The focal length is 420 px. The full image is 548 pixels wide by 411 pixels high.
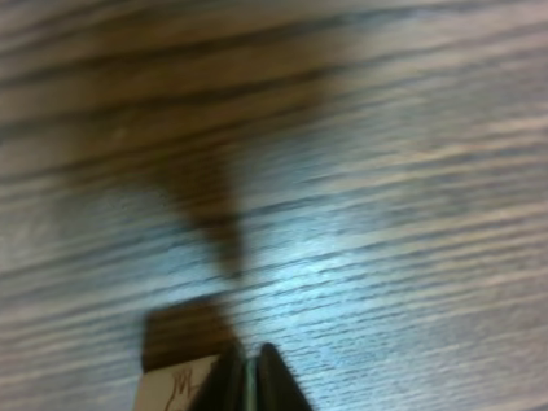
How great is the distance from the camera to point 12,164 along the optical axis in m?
0.089

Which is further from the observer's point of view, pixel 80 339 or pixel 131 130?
pixel 80 339

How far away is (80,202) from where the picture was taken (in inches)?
3.73

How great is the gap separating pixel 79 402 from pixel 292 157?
9.6cm

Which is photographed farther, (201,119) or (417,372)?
(417,372)

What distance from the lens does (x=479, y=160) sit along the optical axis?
0.334ft

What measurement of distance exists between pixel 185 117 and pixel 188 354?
0.067m

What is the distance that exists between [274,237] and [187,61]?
4.6 centimetres

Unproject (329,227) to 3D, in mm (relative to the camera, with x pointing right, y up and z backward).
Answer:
(14, -5, -105)

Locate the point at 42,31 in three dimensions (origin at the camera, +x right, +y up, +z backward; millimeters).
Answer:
(-45, 34, -79)

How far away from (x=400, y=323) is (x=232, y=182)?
6.4cm

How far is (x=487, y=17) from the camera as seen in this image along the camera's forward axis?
0.089 metres

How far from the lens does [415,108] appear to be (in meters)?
0.095

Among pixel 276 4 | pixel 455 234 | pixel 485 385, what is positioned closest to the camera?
pixel 276 4

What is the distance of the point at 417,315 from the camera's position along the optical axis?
0.120 metres

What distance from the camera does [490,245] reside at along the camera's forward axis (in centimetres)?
11.2

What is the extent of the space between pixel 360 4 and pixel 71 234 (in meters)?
0.082

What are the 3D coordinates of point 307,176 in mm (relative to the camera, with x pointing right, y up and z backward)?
(8, 7, -99)

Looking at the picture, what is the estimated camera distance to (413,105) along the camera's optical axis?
0.310 feet

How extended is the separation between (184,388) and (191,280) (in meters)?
0.028

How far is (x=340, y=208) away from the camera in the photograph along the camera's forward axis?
0.338 feet

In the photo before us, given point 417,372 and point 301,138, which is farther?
point 417,372

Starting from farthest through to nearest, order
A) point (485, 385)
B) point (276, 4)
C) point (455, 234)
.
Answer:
point (485, 385) → point (455, 234) → point (276, 4)
